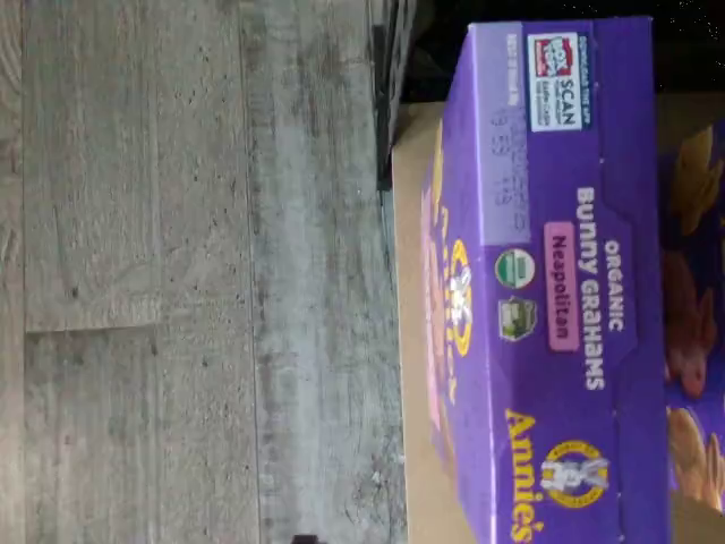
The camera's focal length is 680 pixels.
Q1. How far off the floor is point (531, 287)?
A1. It's 27.4 cm up.

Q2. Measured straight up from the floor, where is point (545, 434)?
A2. Its height is 27.4 cm.

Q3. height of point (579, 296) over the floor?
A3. It's 27.5 cm up.

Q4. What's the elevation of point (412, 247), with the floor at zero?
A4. It's 7.3 cm up.

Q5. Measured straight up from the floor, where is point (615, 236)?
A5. Its height is 27.6 cm.

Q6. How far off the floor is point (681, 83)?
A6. It's 9.0 cm up.

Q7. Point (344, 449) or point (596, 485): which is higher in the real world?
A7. Point (596, 485) is higher.

